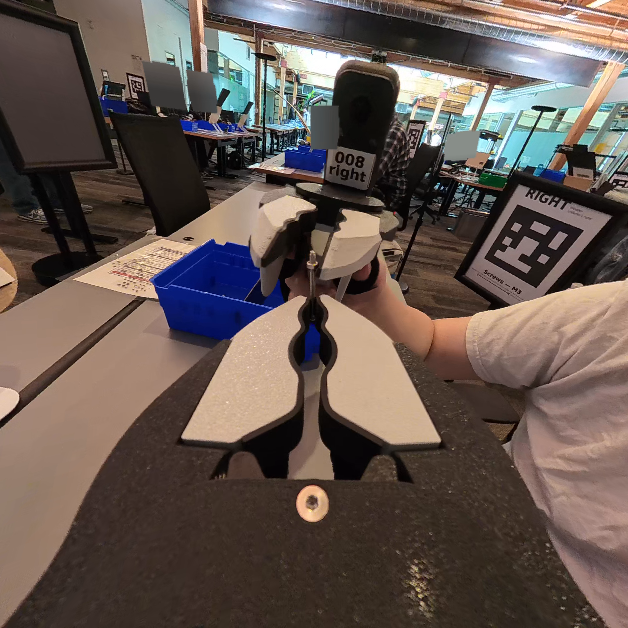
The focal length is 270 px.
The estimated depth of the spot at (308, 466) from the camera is 0.33 metres.
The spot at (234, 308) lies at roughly 0.43 metres from the camera.
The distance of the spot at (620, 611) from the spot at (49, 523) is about 0.53 metres.
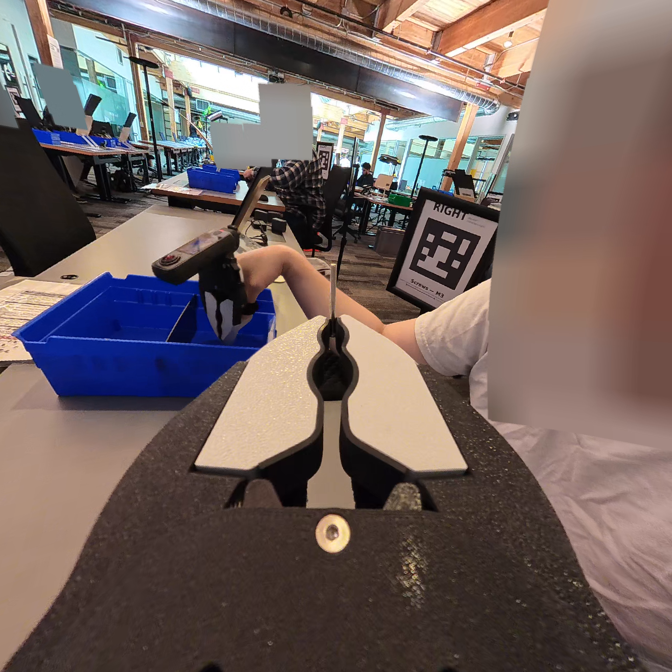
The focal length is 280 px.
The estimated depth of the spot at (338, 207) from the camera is 4.40 metres.
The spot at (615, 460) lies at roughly 0.28 metres from the camera.
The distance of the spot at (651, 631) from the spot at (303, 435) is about 0.42 metres.
